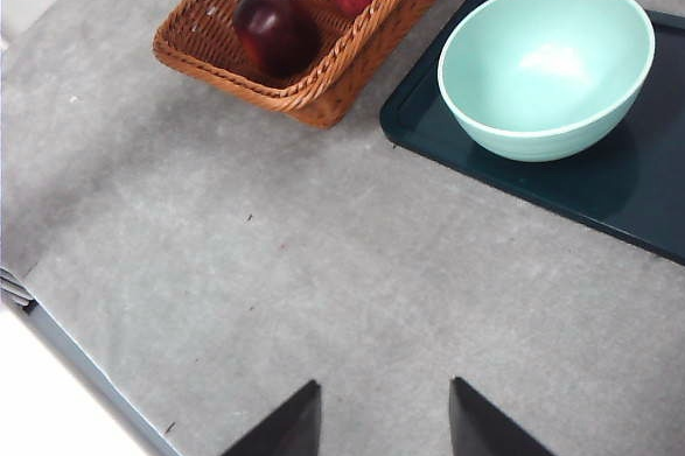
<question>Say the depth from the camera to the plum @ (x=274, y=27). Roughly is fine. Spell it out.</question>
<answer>Forty centimetres.</answer>
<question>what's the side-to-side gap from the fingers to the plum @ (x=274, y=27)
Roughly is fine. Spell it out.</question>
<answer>Eight centimetres left.</answer>
